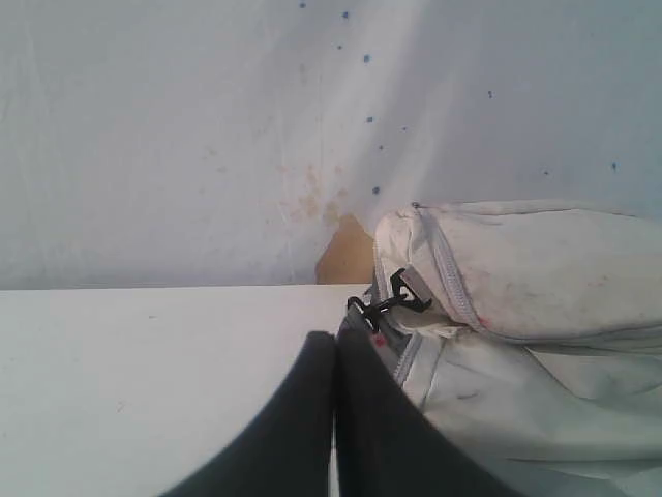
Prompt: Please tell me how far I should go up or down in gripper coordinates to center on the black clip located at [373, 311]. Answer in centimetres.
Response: down: 21.3

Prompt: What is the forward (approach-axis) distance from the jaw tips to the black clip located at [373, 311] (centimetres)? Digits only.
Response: 39.0

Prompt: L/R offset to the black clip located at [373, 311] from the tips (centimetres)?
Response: right: 4.6

